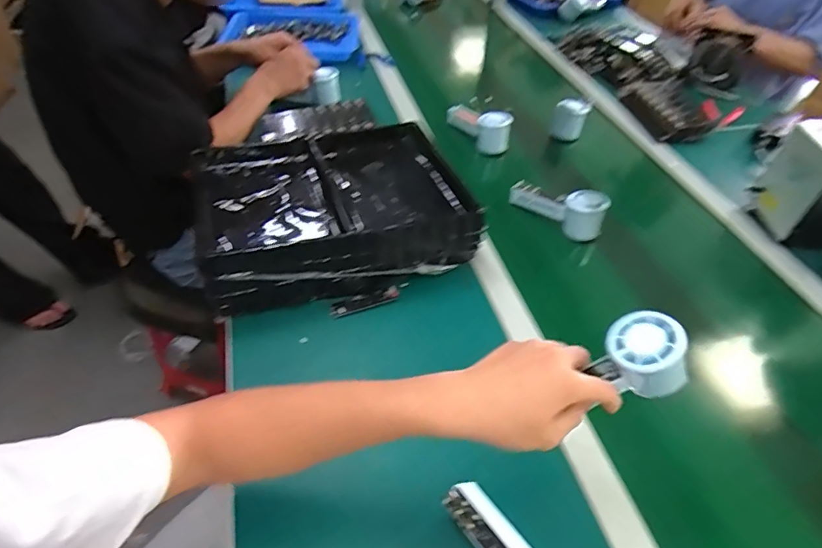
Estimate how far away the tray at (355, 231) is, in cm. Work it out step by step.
Endpoints: (195, 258), (482, 212)
True size ~ 44.1 cm
Size in the image = sqrt((482 - 195)**2 + (258 - 212)**2) = 291 px
Focal length ~ 490 px
Distance from the camera = focal length * true size / size in the image = 490 * 44.1 / 291 = 74.3 cm
